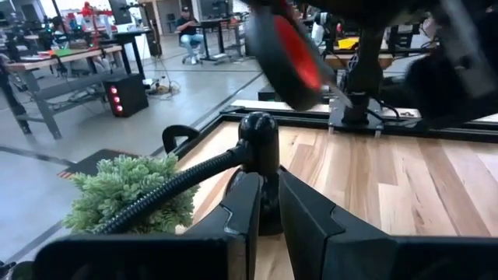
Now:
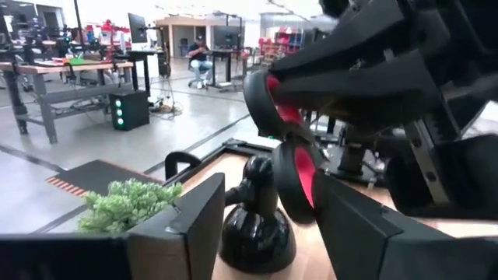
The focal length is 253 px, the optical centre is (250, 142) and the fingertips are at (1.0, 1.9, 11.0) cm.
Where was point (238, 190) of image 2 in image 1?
[234, 151]
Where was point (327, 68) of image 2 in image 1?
out of view
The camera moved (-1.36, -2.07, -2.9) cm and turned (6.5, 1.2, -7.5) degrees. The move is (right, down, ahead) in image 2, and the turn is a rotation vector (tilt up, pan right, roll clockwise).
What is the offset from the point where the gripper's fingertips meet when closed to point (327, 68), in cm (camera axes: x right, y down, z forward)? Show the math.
Same point in image 1: out of view, so can't triangulate
Estimated depth ≈ 13.0 cm
Right of the camera = (x - centre x) · depth / focal length = (327 - 250) · 13.0 / 253 = 4.0 cm
Down from the camera = (y - centre y) · depth / focal length = (68 - 142) · 13.0 / 253 = -3.8 cm
Offset = (right, down, depth) - fingertips = (4.0, -3.8, 13.0) - (1.0, 1.9, 11.0) = (3.0, -5.7, 2.0) cm
Would closing now pinch that exact spot? no
